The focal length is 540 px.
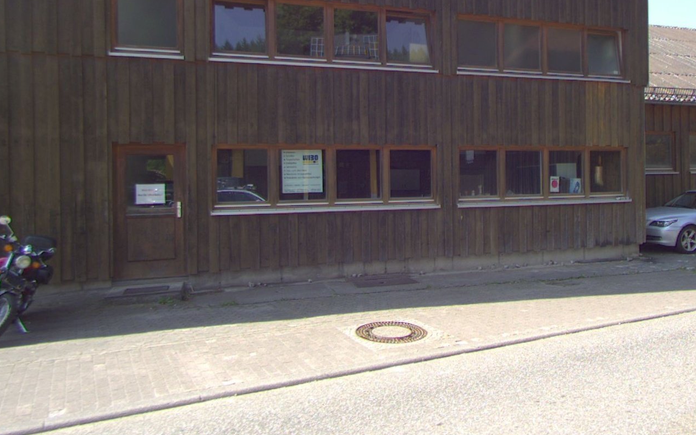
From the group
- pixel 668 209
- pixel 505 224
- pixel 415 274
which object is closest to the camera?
pixel 415 274

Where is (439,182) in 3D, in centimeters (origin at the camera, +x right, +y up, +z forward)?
(171, 62, 993)

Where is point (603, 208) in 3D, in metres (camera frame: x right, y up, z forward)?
(5.33, 0.17, 10.89)

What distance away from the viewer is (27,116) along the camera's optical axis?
8.23 m

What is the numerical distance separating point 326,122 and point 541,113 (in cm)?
435

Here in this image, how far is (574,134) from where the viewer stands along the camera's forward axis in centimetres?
1062

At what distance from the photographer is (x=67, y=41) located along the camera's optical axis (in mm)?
8271

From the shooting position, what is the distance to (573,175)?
35.6 feet

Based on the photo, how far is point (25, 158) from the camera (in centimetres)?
828

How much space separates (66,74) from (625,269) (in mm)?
9703

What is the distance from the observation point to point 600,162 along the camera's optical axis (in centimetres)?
1167

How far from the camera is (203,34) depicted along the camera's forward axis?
8.78 metres

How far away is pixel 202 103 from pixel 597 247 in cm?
826

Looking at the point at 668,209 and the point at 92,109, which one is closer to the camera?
the point at 92,109

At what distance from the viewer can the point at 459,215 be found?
1008cm

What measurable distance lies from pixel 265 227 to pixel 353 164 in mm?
5553

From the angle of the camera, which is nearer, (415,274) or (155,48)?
(155,48)

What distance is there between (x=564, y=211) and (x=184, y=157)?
7281 mm

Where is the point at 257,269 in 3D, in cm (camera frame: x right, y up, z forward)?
(-150, -82, 933)

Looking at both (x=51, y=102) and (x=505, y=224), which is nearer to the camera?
(x=51, y=102)

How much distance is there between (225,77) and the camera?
29.0ft

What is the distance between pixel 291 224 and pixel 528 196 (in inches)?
185

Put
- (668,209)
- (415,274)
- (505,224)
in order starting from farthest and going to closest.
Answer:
(668,209), (505,224), (415,274)
